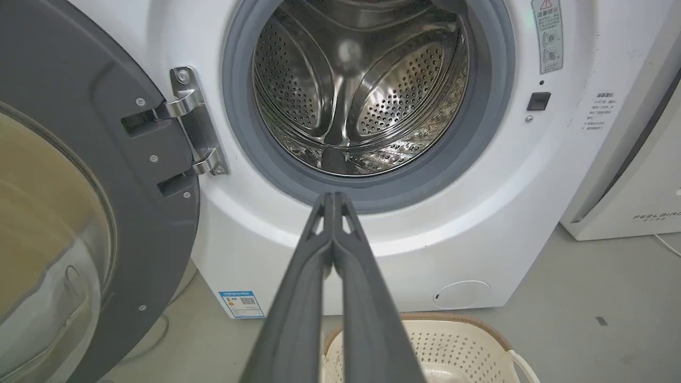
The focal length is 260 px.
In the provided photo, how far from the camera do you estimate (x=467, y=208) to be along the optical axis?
1.337 ft

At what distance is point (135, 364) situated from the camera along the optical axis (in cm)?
54.0

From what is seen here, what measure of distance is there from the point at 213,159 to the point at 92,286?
0.181 m

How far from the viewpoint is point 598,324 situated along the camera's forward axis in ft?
1.752

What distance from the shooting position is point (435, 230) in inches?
16.95

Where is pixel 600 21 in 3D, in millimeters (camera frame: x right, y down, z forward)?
(261, -162, 238)

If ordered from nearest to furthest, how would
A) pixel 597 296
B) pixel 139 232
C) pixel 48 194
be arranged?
pixel 48 194 < pixel 139 232 < pixel 597 296

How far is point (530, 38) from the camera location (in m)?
0.266

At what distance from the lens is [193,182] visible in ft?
1.025

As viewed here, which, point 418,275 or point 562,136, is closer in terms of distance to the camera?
point 562,136

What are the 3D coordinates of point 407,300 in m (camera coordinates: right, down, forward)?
(0.146, 0.242, 0.537)

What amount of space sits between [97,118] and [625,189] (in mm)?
950

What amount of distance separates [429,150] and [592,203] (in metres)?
0.575

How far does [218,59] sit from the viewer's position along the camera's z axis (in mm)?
282

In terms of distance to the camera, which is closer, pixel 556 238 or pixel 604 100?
pixel 604 100

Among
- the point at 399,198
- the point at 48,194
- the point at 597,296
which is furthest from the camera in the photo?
the point at 597,296

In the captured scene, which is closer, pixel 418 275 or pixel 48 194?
pixel 48 194

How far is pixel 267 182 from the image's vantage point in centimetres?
38.0

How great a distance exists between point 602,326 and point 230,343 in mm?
820

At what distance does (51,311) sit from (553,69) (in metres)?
0.529

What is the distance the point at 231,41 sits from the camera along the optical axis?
269 mm

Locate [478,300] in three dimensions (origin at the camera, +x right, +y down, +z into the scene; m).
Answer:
(0.298, 0.245, 0.541)

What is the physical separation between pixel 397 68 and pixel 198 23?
1.651 feet
